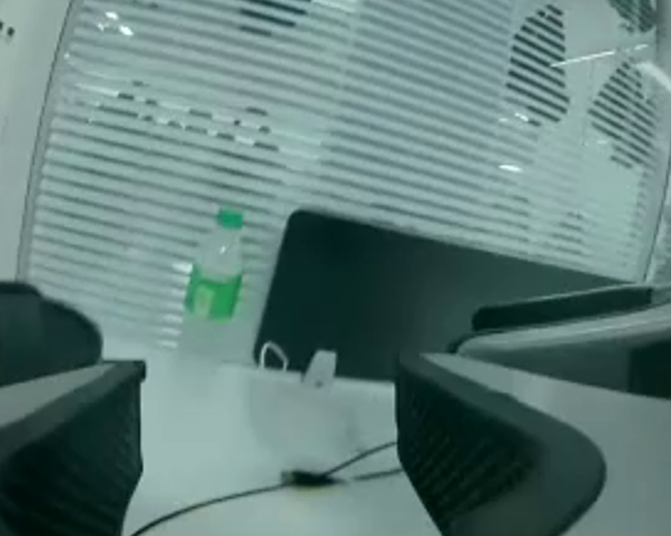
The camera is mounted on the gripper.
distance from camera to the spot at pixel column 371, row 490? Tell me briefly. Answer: The camera is 39.6 cm from the spot at pixel column 371, row 490.
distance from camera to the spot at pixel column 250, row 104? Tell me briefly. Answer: The camera is 48.2 cm from the spot at pixel column 250, row 104.
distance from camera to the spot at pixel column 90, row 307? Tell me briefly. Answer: The camera is 48.2 cm from the spot at pixel column 90, row 307.
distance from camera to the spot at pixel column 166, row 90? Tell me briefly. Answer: The camera is 43.8 cm from the spot at pixel column 166, row 90.
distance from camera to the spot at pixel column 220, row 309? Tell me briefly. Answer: The camera is 41.1 cm from the spot at pixel column 220, row 309.
